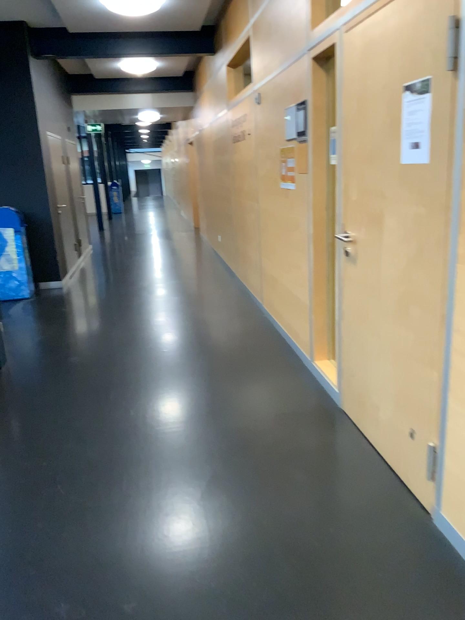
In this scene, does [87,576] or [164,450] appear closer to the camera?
[87,576]

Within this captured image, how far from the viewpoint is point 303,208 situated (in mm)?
3484

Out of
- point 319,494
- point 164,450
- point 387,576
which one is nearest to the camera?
point 387,576

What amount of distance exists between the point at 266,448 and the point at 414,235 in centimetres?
133

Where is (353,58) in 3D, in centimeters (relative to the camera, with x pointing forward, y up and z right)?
(240, 114, 57)

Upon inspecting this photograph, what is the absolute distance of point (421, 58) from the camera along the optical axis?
185 cm

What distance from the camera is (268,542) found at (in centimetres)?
200

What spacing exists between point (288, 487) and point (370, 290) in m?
1.00

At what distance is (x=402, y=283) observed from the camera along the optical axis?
2.15 m

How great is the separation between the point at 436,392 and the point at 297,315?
188 centimetres

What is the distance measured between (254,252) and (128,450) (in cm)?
272

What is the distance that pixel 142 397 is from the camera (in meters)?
3.33

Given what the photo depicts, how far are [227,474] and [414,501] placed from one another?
2.76 ft

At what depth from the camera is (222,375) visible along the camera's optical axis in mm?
3609

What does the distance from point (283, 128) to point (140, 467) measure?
2.51 metres

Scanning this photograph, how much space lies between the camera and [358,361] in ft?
8.96

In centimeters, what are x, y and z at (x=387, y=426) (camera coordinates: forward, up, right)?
(243, -58, 74)

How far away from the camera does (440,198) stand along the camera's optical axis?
180 centimetres

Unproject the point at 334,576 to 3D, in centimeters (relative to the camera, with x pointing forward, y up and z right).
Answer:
(182, -97, 36)

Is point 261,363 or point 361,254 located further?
point 261,363

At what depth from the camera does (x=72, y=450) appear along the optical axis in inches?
108

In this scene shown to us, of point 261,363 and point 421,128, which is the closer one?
point 421,128

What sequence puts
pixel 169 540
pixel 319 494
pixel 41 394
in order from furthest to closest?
pixel 41 394 > pixel 319 494 > pixel 169 540
